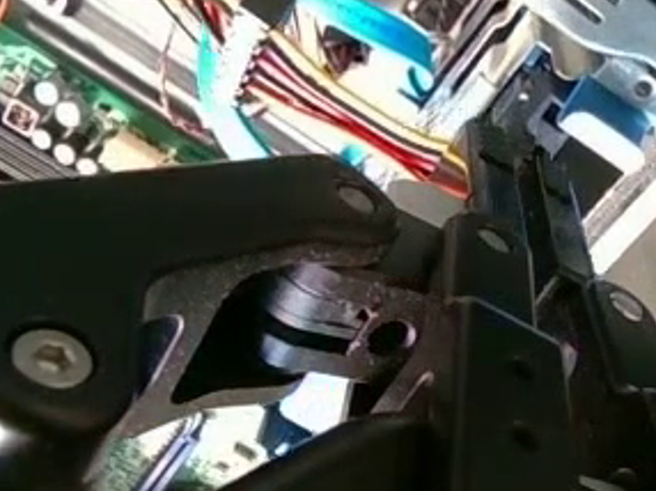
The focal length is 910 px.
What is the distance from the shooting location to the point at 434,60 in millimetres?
221

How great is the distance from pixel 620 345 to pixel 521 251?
18 millimetres

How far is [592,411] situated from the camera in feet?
0.36

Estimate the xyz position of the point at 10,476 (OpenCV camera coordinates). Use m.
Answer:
(-0.024, 0.018, 0.073)

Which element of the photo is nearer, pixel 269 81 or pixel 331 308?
pixel 331 308

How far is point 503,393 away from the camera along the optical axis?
87mm

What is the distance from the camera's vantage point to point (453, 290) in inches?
4.14

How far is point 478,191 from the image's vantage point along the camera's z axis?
13.7 cm

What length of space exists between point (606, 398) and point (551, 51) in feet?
0.27

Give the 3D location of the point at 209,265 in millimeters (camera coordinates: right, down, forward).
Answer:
(-12, 2, 95)

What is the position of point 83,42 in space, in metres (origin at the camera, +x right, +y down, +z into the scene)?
(-0.085, -0.072, 0.334)

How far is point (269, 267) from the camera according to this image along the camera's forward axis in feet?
0.34

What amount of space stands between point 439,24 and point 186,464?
9.25 inches

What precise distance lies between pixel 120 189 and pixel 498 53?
0.11 m

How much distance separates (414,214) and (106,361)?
70mm

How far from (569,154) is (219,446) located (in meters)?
0.27

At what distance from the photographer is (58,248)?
86 millimetres

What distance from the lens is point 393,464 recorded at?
0.08 meters

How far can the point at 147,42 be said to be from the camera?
1.093 feet
